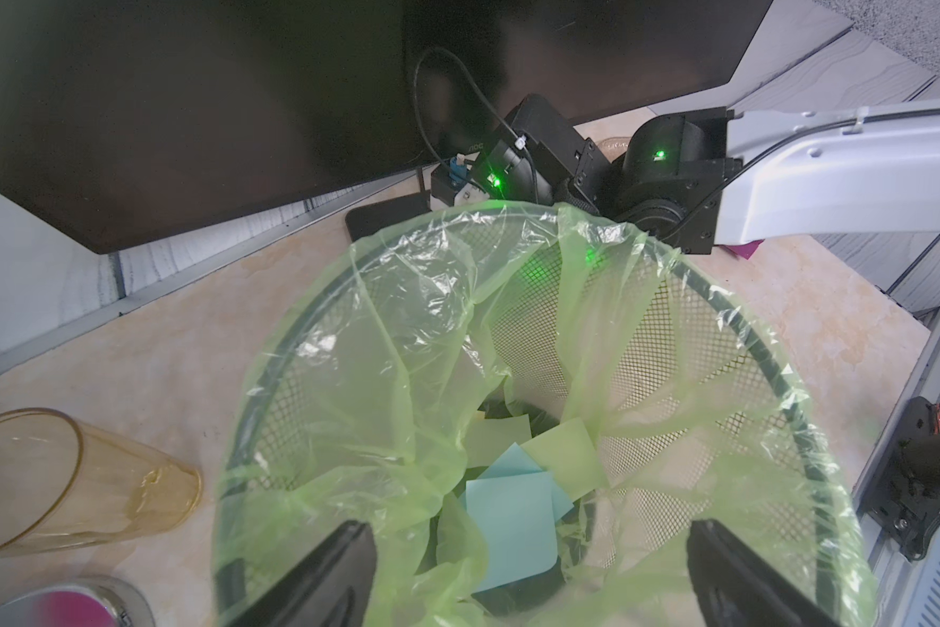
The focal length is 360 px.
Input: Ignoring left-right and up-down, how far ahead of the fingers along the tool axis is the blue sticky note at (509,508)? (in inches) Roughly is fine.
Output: 5 inches.
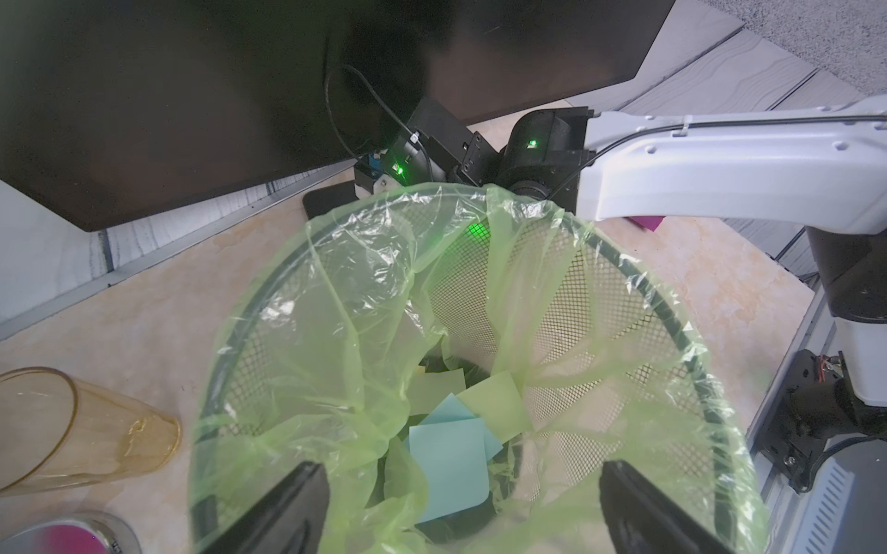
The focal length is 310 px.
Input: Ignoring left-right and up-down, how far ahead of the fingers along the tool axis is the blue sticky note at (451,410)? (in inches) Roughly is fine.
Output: 6 inches.
